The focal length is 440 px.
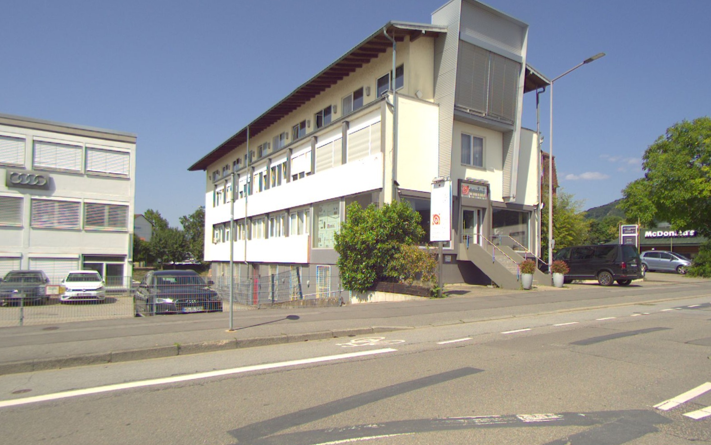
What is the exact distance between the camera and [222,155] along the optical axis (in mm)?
45973

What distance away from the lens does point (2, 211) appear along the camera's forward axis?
74.6 feet

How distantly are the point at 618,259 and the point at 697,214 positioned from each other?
1839cm

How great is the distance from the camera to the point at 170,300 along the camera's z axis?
10741mm

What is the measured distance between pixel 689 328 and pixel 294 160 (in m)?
22.6

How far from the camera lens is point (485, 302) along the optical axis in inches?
540

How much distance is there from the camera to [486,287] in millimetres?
18062

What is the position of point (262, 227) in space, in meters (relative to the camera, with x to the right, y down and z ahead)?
(-6.80, 0.33, 32.34)

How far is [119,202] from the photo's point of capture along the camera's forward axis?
2587cm

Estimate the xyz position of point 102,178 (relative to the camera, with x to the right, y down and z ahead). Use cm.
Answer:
(-1456, -243, 2534)

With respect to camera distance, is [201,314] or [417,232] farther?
[417,232]

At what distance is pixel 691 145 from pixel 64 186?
44.0 m

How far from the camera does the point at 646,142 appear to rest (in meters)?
35.3

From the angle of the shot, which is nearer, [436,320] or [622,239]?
[436,320]

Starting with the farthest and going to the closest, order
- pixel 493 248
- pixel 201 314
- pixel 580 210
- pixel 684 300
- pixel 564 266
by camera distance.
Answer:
pixel 580 210
pixel 493 248
pixel 564 266
pixel 684 300
pixel 201 314

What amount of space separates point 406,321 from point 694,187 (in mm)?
32647

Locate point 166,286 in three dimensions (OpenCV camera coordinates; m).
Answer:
(-4.43, 1.45, 10.27)

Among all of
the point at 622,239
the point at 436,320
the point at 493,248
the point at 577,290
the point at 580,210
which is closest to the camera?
the point at 436,320

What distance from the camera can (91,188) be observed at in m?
25.0

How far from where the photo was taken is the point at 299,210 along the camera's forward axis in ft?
91.7

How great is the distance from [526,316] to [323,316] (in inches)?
208

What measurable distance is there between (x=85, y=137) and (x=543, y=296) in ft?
81.3

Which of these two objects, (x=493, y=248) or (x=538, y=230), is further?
(x=538, y=230)
